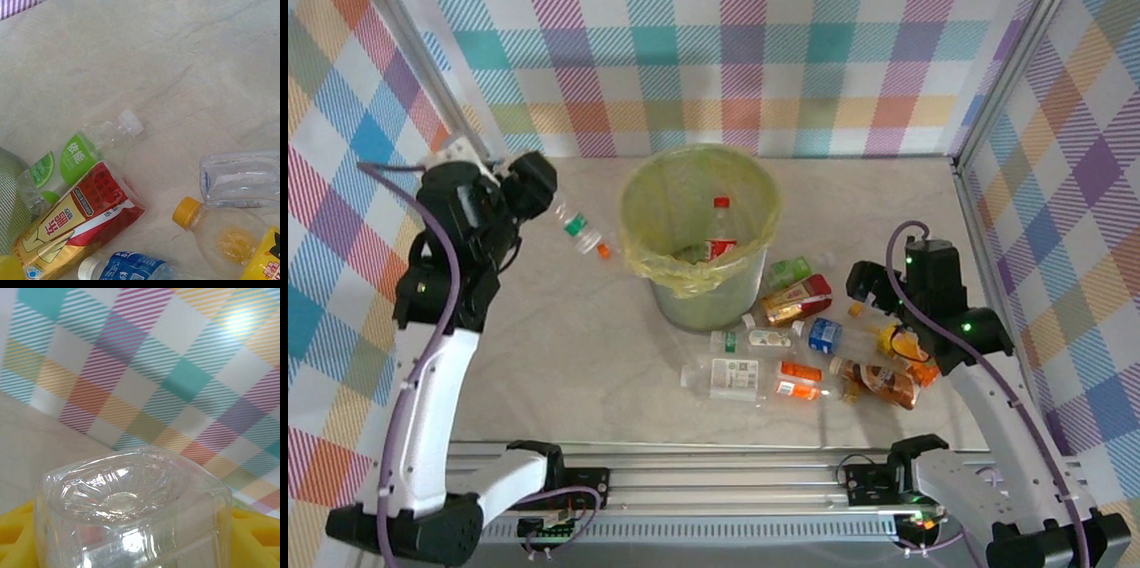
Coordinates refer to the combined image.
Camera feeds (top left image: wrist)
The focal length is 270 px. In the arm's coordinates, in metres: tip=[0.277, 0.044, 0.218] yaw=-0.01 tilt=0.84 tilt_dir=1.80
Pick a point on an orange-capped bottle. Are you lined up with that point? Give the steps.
Orange-capped bottle: at (224, 237)
Spot straight below the gripper: (207, 266)
Gap right in the image ≈ 0.021 m
Gap up in the image ≈ 0.023 m
Image right, in the arm's axes = (cos(yaw), sin(yaw)) = (cos(-0.01), sin(-0.01)) = (1.000, -0.010)
Image up, in the arm's axes = (-sin(yaw), cos(yaw)) = (0.010, 1.000)
Move = gap right * image right + gap up * image up = 0.021 * (1.000, -0.010) + 0.023 * (0.010, 1.000) = (0.021, 0.023) m
Goal = tip + move = (0.277, 0.044) + (0.021, 0.023) = (0.298, 0.067) m
Distance to move = sqrt(0.021^2 + 0.023^2) = 0.031 m
Lined up (within 0.02 m)? 0.031 >= 0.02, so no
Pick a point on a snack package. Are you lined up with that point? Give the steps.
Snack package: at (76, 224)
Spot straight below the gripper: (207, 266)
Gap right in the image ≈ -0.117 m
Gap up in the image ≈ 0.040 m
Image right, in the arm's axes = (cos(yaw), sin(yaw)) = (cos(-0.01), sin(-0.01)) = (1.000, -0.010)
Image up, in the arm's axes = (-sin(yaw), cos(yaw)) = (0.010, 1.000)
Move = gap right * image right + gap up * image up = -0.117 * (1.000, -0.010) + 0.040 * (0.010, 1.000) = (-0.117, 0.041) m
Goal = tip + move = (0.277, 0.044) + (-0.117, 0.041) = (0.160, 0.085) m
Distance to move = sqrt((-0.117)^2 + 0.041^2) = 0.124 m
Lined up (within 0.02 m)? 0.124 >= 0.02, so no
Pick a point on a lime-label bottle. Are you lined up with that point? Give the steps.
Lime-label bottle: at (66, 165)
Spot straight below the gripper: (207, 266)
Gap right in the image ≈ -0.141 m
Gap up in the image ≈ 0.106 m
Image right, in the arm's axes = (cos(yaw), sin(yaw)) = (cos(-0.01), sin(-0.01)) = (1.000, -0.010)
Image up, in the arm's axes = (-sin(yaw), cos(yaw)) = (0.010, 1.000)
Move = gap right * image right + gap up * image up = -0.141 * (1.000, -0.010) + 0.106 * (0.010, 1.000) = (-0.140, 0.107) m
Goal = tip + move = (0.277, 0.044) + (-0.140, 0.107) = (0.137, 0.151) m
Distance to move = sqrt((-0.140)^2 + 0.107^2) = 0.176 m
Lined up (within 0.02 m)? 0.176 >= 0.02, so no
